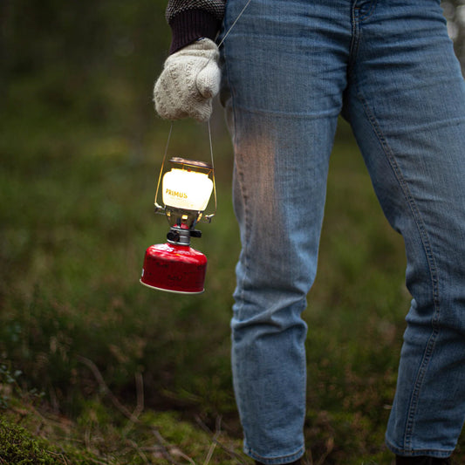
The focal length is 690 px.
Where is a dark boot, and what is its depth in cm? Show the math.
Pixel: (421, 461)
Edge pixels: (395, 460), (451, 462)
Span in the image = √((451 - 395)² + (462 - 460)²) = 56 px
True span ≈ 10.1 cm
Distance = focal length · true span / span in the image = 690 · 10.1 / 56 = 124.4 cm
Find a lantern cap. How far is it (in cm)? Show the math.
Pixel: (191, 163)
Edge pixels: (170, 159), (212, 167)
Span in the image = √((212 - 170)² + (167 - 159)²) = 43 px
True span ≈ 7.6 cm
Distance = focal length · true span / span in the image = 690 · 7.6 / 43 = 122.0 cm
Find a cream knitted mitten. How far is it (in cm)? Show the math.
Pixel: (188, 82)
Edge pixels: (170, 119), (209, 39)
Span in the image = √((209 - 170)² + (119 - 39)²) = 89 px
True span ≈ 15.1 cm
Distance = focal length · true span / span in the image = 690 · 15.1 / 89 = 117.1 cm
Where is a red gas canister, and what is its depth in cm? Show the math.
Pixel: (174, 269)
Edge pixels: (144, 263), (205, 273)
Span in the image = √((205 - 144)² + (273 - 263)²) = 62 px
True span ≈ 10.9 cm
Distance = focal length · true span / span in the image = 690 · 10.9 / 62 = 121.3 cm
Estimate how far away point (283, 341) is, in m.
1.229
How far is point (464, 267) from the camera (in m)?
1.143
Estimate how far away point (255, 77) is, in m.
1.174
